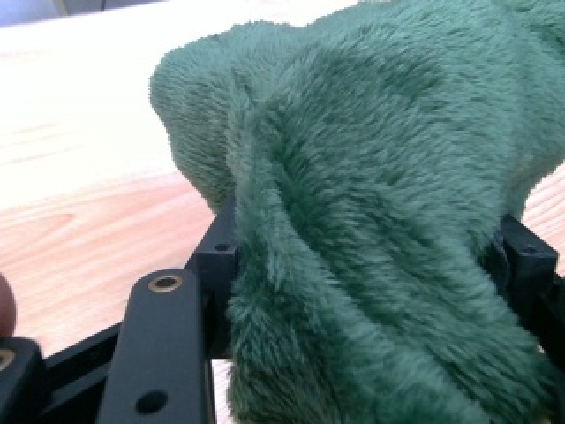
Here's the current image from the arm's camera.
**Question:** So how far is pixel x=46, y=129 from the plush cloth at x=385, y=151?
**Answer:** approximately 9.2in

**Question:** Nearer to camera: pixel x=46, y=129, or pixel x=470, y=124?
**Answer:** pixel x=470, y=124

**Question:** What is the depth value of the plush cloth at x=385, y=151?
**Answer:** approximately 2.8in

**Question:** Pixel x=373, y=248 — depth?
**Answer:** approximately 2.7in

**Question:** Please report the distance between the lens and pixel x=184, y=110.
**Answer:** approximately 4.1in

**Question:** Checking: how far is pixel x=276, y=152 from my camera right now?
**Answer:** approximately 2.9in

